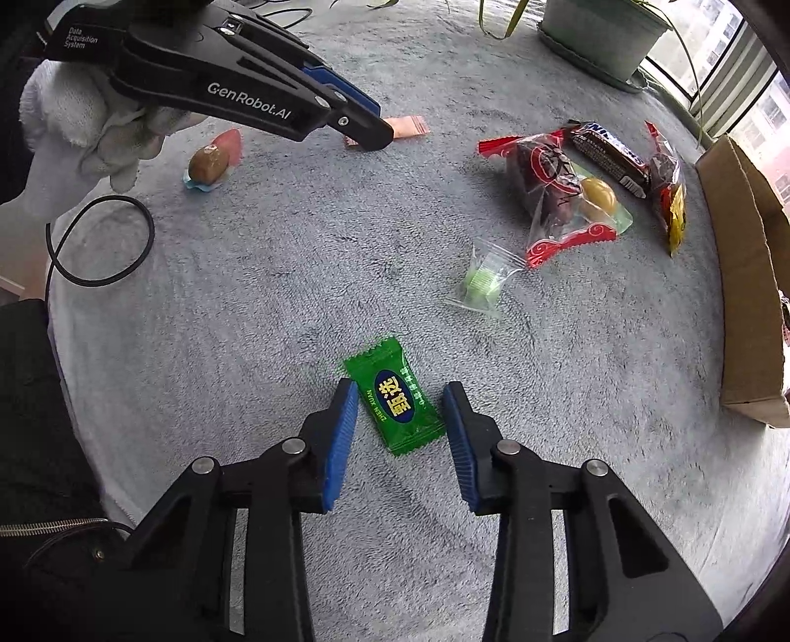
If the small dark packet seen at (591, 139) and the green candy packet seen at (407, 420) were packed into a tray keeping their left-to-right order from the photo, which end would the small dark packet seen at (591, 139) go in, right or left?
right
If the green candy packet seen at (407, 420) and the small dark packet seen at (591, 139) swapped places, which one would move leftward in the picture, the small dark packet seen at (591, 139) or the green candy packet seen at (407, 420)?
the small dark packet
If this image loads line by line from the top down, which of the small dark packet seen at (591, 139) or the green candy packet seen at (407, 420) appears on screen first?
the small dark packet
